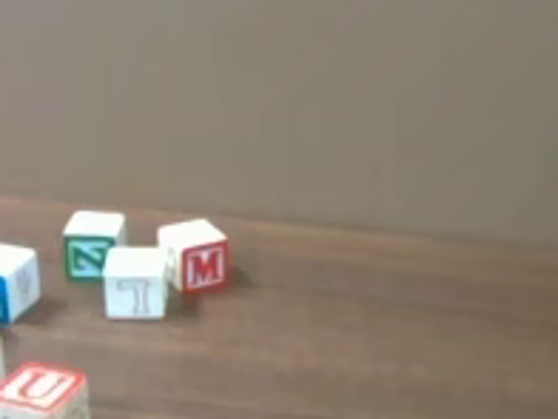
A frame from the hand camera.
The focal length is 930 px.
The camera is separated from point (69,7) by 61.8 cm.
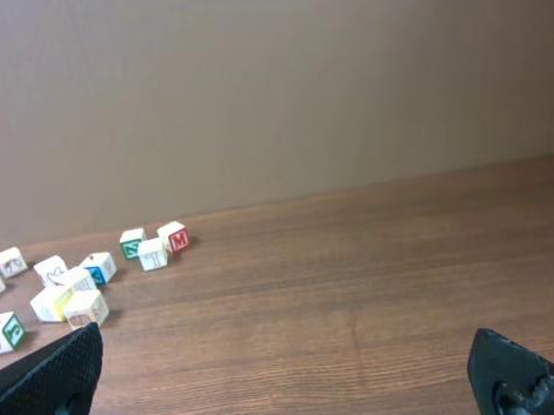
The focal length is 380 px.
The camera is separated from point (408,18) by 53.0 cm.
